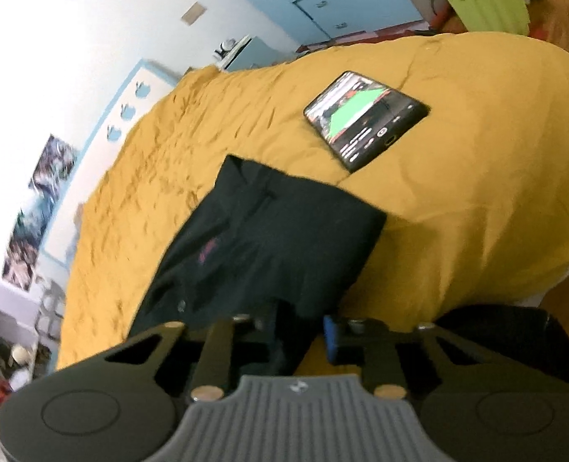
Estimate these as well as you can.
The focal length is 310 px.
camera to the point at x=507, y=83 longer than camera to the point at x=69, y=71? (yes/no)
No.
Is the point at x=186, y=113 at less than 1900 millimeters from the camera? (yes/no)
Yes.
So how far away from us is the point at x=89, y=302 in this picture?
~1049 millimeters.
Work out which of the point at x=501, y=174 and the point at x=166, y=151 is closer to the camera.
The point at x=501, y=174.
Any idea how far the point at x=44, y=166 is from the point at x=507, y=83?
~2465 millimeters.
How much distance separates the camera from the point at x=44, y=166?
~1720 millimeters.
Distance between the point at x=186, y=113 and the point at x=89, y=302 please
~897 millimeters.
